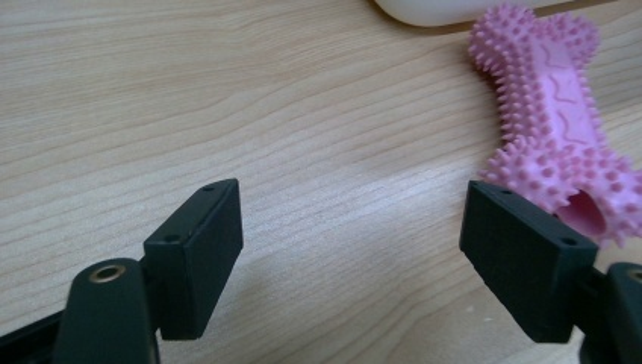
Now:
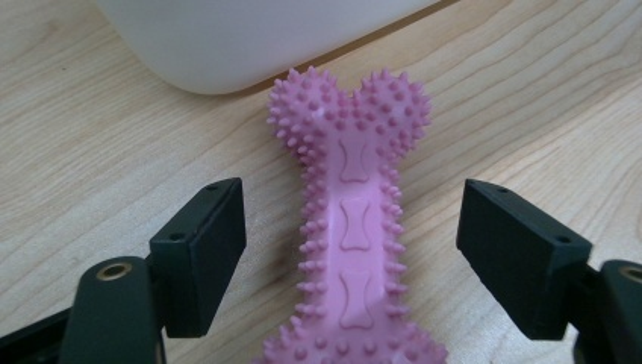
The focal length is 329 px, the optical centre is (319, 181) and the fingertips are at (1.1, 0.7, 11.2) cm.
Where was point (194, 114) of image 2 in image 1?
[396, 39]
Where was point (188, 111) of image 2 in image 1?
[391, 36]
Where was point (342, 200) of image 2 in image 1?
[551, 74]
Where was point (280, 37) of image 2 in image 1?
out of view
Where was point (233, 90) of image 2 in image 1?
[433, 24]
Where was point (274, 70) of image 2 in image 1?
[465, 16]
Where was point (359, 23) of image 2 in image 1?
out of view
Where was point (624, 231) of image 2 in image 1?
out of view
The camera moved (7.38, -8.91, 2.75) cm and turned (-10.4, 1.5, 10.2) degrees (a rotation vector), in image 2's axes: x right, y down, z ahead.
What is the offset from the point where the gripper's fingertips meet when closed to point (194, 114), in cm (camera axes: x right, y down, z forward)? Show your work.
Same point in image 1: (396, 39)
Lens distortion: small
Corrected for the turn = (396, 39) rotated by (10.4, -1.5, -10.2) degrees = (360, -50)
Disparity in x = 360 - 194 = 166 px
Pixels from centre = 360 - 319 = 41 px
Depth = (focal length · move right - pixels from centre · move ahead) / disparity = (329 · 7.38 - 41 · 2.75) / 166 = (2428.02 - 112.75) / 166 = 2315.27 / 166 = 13.9 cm
Right of the camera = (x - centre x) · depth / focal length = (194 - 319) · 13.9 / 329 = -5.3 cm
Down from the camera = (y - centre y) · depth / focal length = (114 - 181) · 13.9 / 329 = -2.8 cm
From the fingertips = (right, down, depth) - fingertips = (-5.3, -2.8, 13.9) - (1.1, 0.7, 11.2) = (-6.4, -3.5, 2.7) cm
Between the fingers? no
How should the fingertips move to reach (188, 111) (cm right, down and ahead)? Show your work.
Same point in image 1: (391, 36)
Lens distortion: small
Corrected for the turn = (391, 36) rotated by (10.4, -1.5, -10.2) degrees = (354, -53)
Disparity in x = 354 - 188 = 166 px
Pixels from centre = 354 - 319 = 35 px
Depth = (focal length · move right - pixels from centre · move ahead) / disparity = (329 · 7.38 - 35 · 2.75) / 166 = (2428.02 - 96.25) / 166 = 2331.77 / 166 = 14.0 cm
Right of the camera = (x - centre x) · depth / focal length = (188 - 319) · 14.0 / 329 = -5.6 cm
Down from the camera = (y - centre y) · depth / focal length = (111 - 181) · 14.0 / 329 = -3.0 cm
From the fingertips = (right, down, depth) - fingertips = (-5.6, -3.0, 14.0) - (1.1, 0.7, 11.2) = (-6.7, -3.7, 2.8) cm
Between the fingers? no
